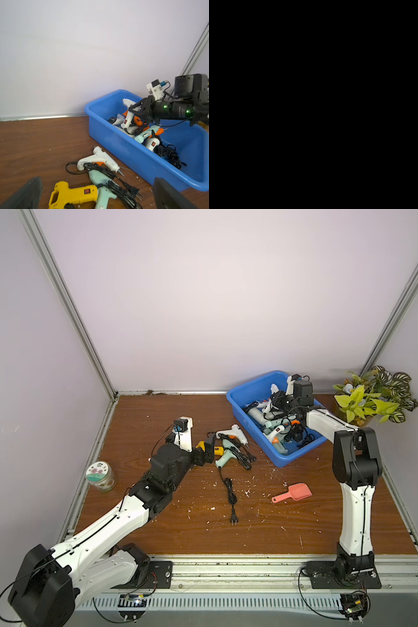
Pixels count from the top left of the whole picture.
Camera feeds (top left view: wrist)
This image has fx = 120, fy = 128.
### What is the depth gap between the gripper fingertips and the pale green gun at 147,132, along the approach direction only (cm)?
28.3

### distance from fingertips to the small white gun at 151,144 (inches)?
13.8

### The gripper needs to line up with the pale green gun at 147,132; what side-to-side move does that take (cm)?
right 18.9

